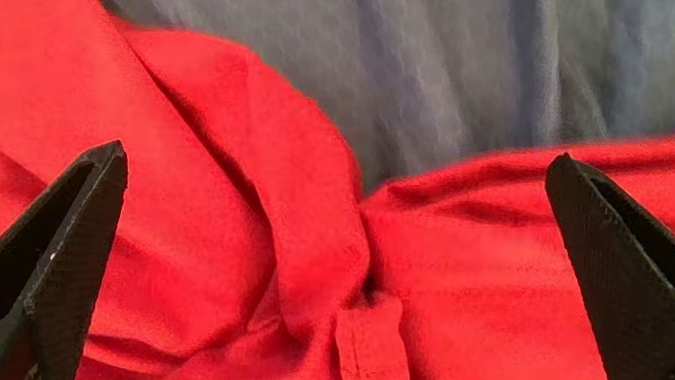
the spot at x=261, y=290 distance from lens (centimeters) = 19
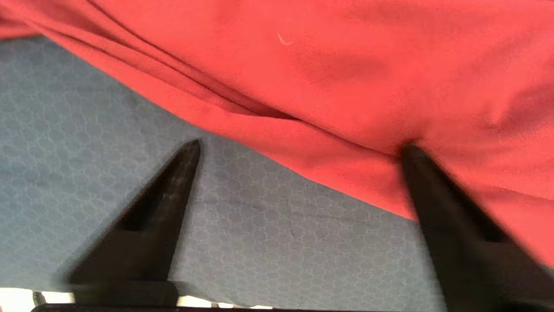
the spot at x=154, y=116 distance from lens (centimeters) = 14
